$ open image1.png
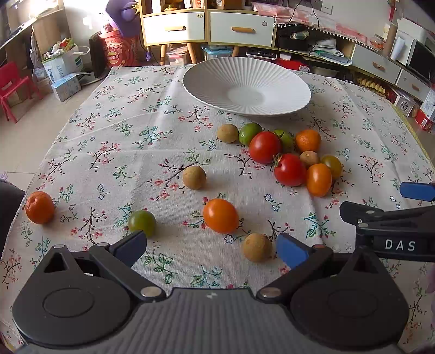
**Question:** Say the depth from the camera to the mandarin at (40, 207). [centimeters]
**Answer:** 17.9

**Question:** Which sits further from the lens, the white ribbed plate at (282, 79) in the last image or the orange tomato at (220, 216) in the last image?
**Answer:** white ribbed plate

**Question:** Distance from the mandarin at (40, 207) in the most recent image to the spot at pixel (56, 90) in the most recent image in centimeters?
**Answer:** 132.9

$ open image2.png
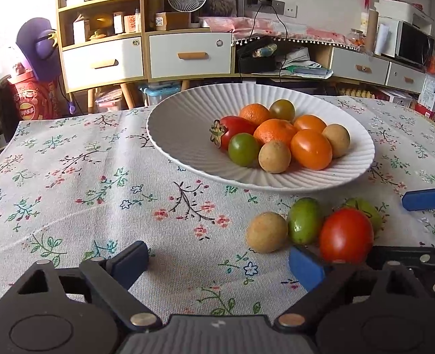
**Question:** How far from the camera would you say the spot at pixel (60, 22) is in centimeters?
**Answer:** 77.9

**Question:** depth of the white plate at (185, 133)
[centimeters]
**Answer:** 23.3

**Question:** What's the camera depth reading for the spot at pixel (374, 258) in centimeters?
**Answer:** 13.2

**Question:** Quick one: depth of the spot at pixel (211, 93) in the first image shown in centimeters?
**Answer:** 30.8

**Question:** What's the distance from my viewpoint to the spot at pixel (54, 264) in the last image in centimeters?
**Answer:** 13.9

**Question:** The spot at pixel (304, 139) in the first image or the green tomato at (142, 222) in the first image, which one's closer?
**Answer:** green tomato at (142, 222) in the first image

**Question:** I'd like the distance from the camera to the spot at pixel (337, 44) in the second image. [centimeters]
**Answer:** 107.9

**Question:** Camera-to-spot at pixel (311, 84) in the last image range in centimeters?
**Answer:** 123.4

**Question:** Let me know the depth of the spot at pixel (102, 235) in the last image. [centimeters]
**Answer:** 16.3

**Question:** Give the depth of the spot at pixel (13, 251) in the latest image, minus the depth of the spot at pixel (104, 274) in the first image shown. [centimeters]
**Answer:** 6.5

